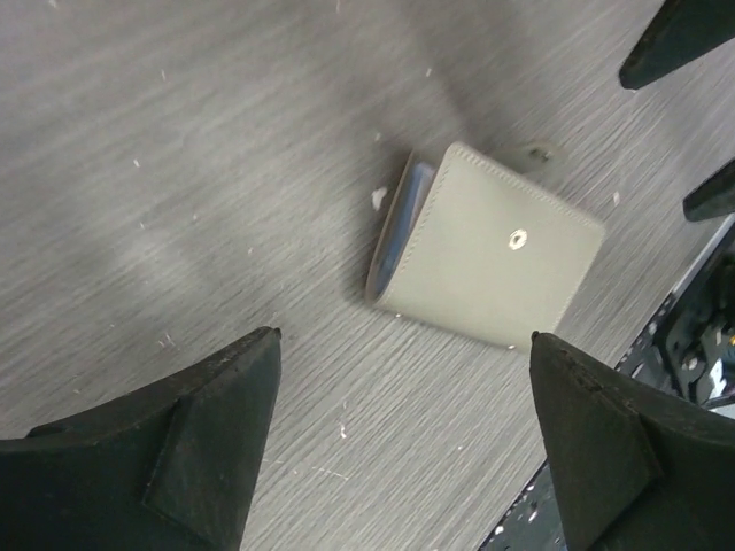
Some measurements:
Say whether the spot at pixel (627, 529) sits closer to the lens than the spot at pixel (312, 148) does. (yes/no)

yes

Order the spot at pixel (283, 204) and the spot at pixel (535, 98) by distance to the camera: which is closest?

the spot at pixel (283, 204)

does the camera sit more than 14 in from the spot at pixel (330, 53)
(yes/no)

no

How far does the camera sit from the spot at pixel (712, 30)?

approx. 7.3 in

Is it more than 8.1 in from the camera to the spot at pixel (596, 397)? (yes/no)

no

